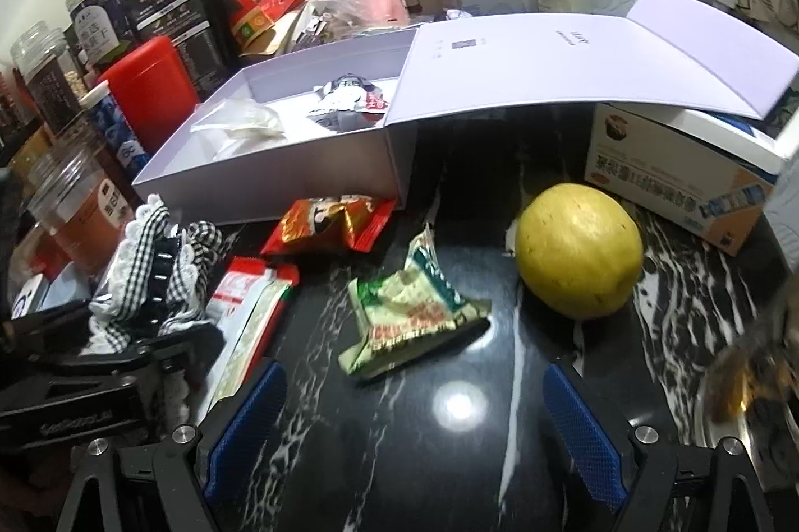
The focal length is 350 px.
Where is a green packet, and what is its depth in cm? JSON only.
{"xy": [410, 311], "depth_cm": 14.5}
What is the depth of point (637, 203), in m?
0.182
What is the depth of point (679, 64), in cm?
15.6
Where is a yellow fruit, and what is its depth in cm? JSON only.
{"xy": [578, 246], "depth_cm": 11.7}
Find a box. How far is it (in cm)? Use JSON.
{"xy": [703, 170], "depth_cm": 13.4}
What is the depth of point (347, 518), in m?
0.111
